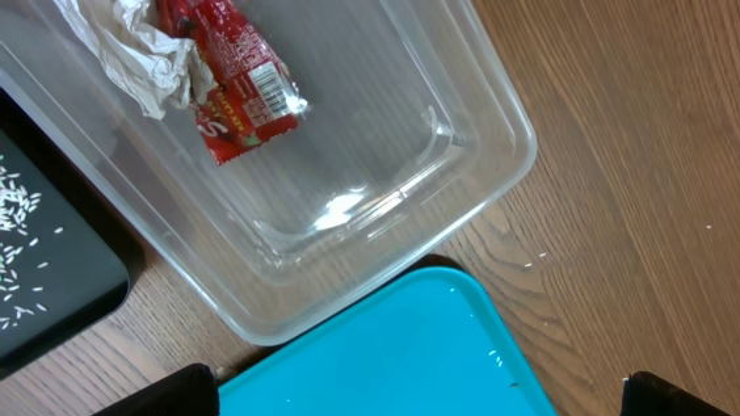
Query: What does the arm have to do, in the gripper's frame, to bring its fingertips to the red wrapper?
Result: left 10.5 cm, then up 2.8 cm, then forward 19.7 cm
